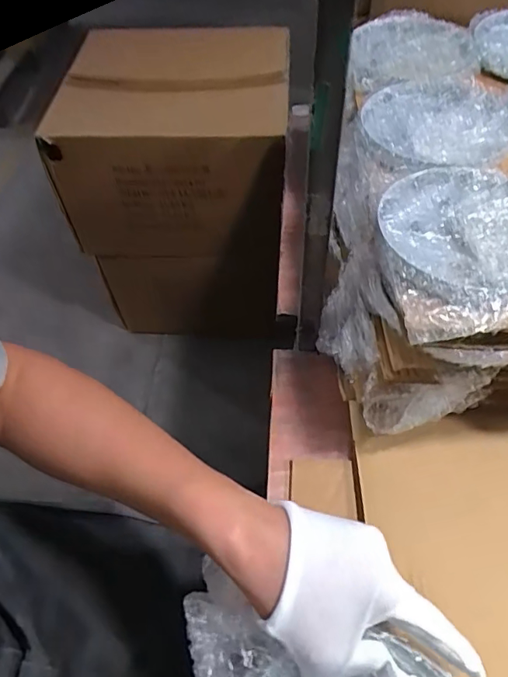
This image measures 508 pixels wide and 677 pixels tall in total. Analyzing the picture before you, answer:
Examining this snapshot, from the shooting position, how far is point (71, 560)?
1.432 feet

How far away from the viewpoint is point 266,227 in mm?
1022

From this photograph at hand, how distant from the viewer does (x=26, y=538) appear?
436 mm

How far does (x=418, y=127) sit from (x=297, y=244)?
0.17m

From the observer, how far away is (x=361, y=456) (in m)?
0.43

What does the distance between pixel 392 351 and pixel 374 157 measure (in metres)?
0.17

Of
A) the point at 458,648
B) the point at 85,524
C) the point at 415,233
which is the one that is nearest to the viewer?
the point at 458,648

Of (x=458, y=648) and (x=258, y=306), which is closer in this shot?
(x=458, y=648)

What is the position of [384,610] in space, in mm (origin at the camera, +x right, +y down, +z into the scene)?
(72, 151, 276)

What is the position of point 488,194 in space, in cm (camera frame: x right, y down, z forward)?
(18.0, -11.1, 38.5)

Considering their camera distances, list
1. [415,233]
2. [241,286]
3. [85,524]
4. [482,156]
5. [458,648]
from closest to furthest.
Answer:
[458,648], [415,233], [482,156], [85,524], [241,286]

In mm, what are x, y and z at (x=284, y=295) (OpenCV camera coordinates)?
(34, -48, 561)

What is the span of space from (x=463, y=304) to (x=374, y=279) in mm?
87

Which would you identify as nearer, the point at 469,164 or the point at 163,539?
the point at 469,164

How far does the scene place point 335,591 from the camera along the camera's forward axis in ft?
0.91

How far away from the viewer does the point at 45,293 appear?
4.524 ft

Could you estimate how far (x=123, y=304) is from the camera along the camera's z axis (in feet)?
4.04

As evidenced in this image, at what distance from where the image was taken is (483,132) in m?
0.43

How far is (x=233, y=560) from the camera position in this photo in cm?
29.1

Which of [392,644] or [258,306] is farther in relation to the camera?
[258,306]

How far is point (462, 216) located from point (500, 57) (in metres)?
0.24

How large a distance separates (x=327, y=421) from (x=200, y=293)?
28.45 inches

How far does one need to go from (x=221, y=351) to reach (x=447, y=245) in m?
0.91
